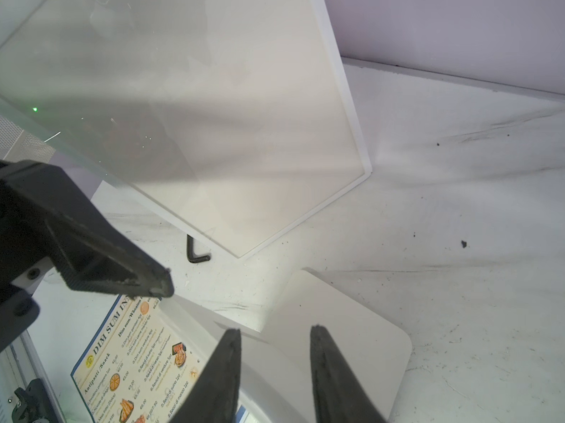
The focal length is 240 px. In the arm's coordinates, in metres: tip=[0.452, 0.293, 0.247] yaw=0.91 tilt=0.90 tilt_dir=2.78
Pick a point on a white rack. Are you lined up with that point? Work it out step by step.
White rack: at (350, 328)
Spot straight below the gripper: (339, 319)
Gap right in the picture ≈ 0.012 m
Gap up in the picture ≈ -0.009 m
Picture right, in the arm's axes = (cos(yaw), sin(yaw)) = (cos(0.91), sin(0.91)) = (0.614, 0.790)
Picture up, in the arm's axes = (-sin(yaw), cos(yaw)) = (-0.790, 0.614)
Move = gap right · picture right + gap up · picture up = 0.012 · (0.614, 0.790) + (-0.009) · (-0.790, 0.614) = (0.014, 0.004) m
Goal = tip + move = (0.452, 0.293) + (0.014, 0.004) = (0.466, 0.297) m
Distance to move = √(0.014² + 0.004²) = 0.015 m
Lined up (within 0.02 m)? 0.015 < 0.02, so yes
